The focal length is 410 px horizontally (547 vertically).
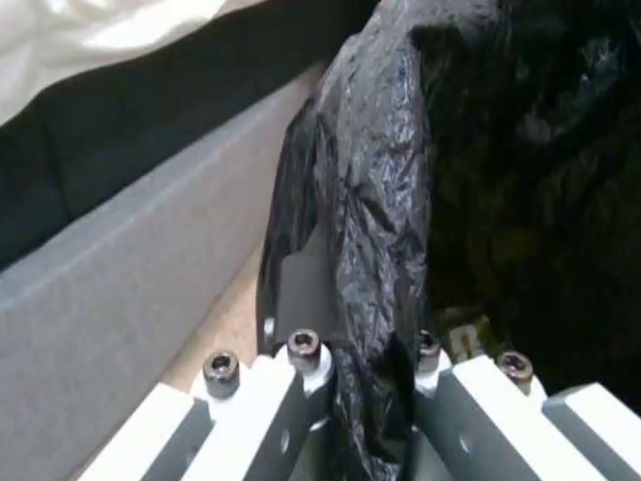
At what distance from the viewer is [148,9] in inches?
14.85

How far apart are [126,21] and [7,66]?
0.11 m

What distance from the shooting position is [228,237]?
610 mm

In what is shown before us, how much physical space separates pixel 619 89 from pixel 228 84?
48.7cm

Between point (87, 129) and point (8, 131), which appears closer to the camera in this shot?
point (8, 131)

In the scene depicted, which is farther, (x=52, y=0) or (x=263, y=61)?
(x=263, y=61)

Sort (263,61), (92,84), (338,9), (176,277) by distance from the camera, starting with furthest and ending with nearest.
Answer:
(338,9), (263,61), (176,277), (92,84)

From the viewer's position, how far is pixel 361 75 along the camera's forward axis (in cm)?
11.7

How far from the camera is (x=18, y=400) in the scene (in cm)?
35.7

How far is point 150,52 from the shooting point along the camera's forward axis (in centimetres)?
42.9

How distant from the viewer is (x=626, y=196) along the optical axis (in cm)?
19.4

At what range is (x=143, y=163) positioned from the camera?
0.47 metres

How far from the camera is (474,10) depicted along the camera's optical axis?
0.13 m

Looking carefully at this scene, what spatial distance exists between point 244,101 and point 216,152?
100mm

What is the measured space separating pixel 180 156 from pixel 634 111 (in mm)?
460

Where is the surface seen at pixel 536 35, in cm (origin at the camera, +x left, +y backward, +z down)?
(-8.2, -16.0, -5.8)

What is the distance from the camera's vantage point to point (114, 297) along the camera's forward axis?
0.43 m

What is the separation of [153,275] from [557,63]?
0.43 m

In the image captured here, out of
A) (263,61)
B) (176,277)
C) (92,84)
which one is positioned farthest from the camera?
(263,61)

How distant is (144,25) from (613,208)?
379mm

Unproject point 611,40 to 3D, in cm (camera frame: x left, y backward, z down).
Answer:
(-11.4, -16.6, -5.9)

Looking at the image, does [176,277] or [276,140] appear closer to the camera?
[176,277]

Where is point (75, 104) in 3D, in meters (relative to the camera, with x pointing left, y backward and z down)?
(0.224, -0.368, -0.094)
